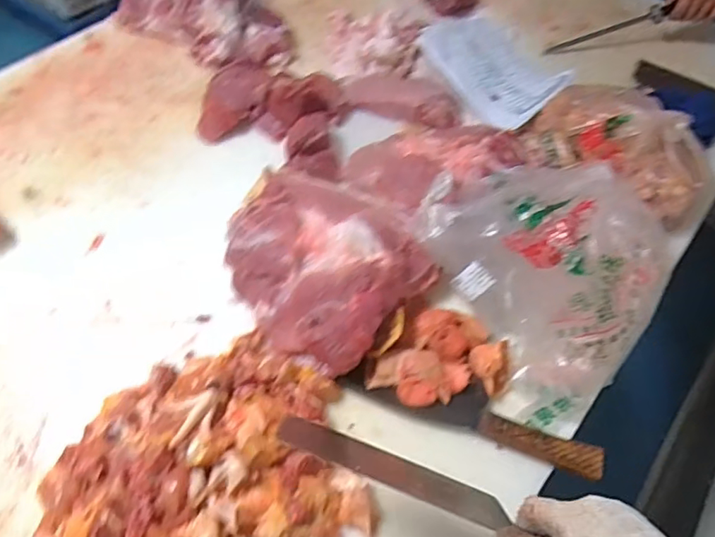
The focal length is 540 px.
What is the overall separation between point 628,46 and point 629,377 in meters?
0.852

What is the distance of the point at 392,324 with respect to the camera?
72.5 cm

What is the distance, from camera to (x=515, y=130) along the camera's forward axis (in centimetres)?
104.3

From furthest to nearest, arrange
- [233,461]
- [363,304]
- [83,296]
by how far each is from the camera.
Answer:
[83,296]
[363,304]
[233,461]

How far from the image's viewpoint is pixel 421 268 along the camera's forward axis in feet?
2.580

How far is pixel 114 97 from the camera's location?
100.9 cm

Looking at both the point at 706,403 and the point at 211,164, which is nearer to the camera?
the point at 211,164

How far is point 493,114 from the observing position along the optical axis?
1062 millimetres

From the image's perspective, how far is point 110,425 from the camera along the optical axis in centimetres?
61.6

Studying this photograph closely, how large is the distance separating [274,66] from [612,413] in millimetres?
1250

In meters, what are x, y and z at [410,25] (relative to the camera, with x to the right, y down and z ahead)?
(0.110, -0.511, 1.145)

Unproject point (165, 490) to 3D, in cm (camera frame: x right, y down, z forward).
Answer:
(-20.9, 24.2, 57.7)

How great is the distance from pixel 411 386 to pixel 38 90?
0.867 meters

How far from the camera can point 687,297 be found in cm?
168.6

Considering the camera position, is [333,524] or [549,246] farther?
[549,246]

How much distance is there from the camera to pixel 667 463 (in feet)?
4.809

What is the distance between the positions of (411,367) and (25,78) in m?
0.894

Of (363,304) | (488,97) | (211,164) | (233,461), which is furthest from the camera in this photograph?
(488,97)

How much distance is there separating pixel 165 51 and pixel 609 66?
97.1cm

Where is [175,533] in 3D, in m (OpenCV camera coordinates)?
(-0.198, 0.287, 0.576)

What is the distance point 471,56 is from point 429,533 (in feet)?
3.021

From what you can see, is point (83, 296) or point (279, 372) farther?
point (83, 296)

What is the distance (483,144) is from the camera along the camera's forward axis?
905mm
